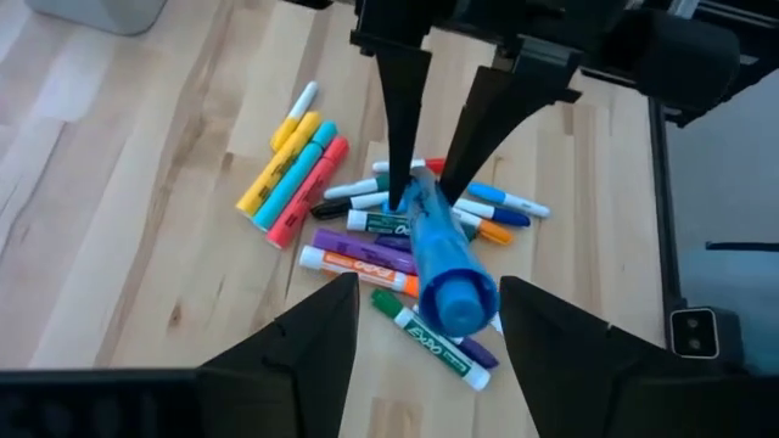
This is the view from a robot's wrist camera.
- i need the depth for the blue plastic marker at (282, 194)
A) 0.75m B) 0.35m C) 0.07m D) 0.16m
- B) 0.35m
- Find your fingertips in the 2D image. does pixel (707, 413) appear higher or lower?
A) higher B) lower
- B) lower
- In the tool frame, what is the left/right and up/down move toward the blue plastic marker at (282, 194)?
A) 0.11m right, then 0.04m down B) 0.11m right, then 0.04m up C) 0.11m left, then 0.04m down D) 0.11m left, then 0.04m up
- C) 0.11m left, then 0.04m down
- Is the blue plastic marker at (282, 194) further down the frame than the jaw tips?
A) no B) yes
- A) no
